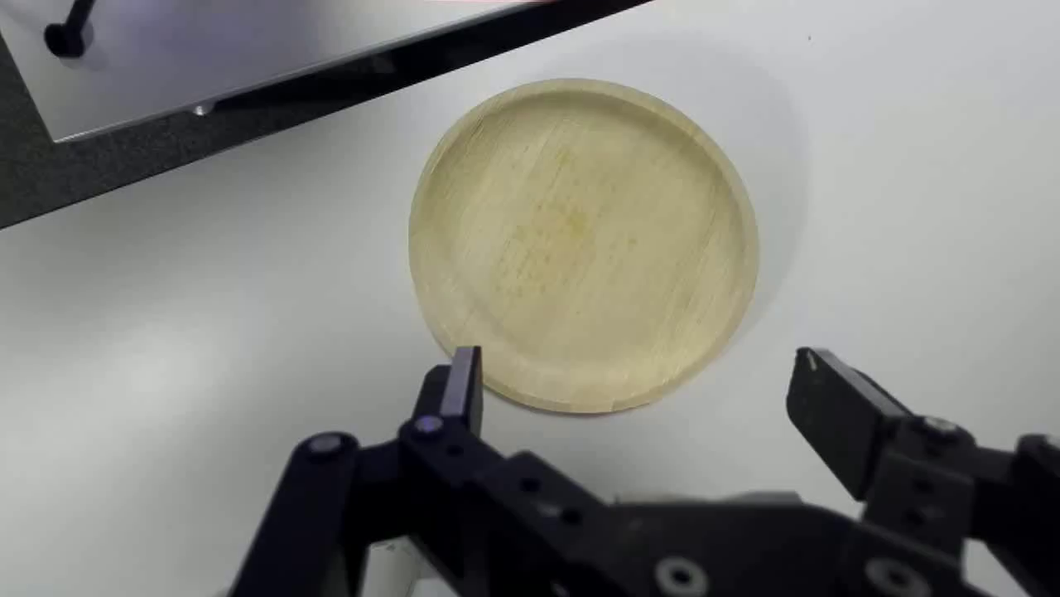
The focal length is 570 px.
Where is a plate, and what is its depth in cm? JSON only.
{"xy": [583, 233], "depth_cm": 42.6}
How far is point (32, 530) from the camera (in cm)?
66.2
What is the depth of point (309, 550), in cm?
8.2
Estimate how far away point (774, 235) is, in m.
0.41
